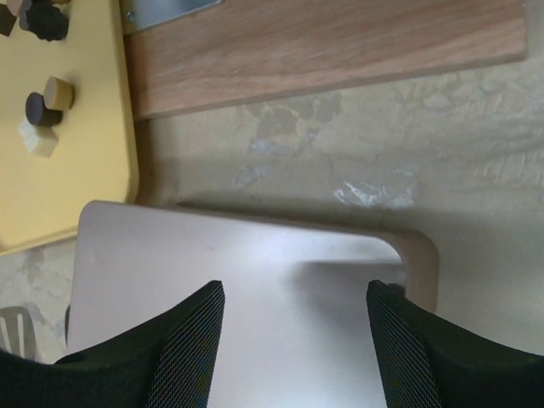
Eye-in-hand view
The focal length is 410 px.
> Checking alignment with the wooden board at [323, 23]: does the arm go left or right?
Right
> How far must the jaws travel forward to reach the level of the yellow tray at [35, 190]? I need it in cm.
Around 18 cm
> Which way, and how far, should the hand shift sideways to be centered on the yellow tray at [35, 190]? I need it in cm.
23 cm left
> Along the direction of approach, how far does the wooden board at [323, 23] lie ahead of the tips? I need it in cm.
Around 15 cm
